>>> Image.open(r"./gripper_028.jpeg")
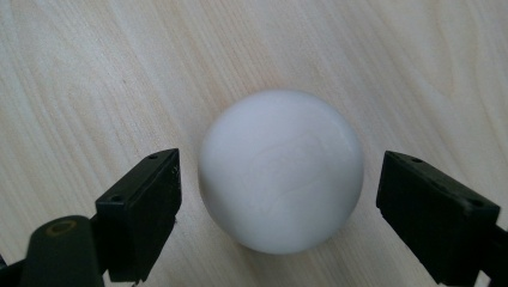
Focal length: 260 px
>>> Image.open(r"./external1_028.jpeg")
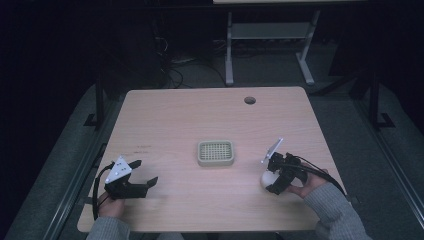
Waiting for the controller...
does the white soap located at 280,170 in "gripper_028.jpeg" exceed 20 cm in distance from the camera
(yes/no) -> no
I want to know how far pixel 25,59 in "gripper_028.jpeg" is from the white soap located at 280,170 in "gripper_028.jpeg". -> They're about 13.4 cm apart.
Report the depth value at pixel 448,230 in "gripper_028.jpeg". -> About 6.4 cm.
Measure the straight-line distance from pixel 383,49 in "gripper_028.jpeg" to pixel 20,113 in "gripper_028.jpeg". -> roughly 18.3 cm
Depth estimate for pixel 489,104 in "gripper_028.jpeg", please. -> About 13.3 cm.
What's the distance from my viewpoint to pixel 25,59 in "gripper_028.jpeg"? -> 12.6 cm or so.
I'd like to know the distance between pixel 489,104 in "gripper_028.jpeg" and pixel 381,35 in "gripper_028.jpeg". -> The distance is about 6.7 cm.
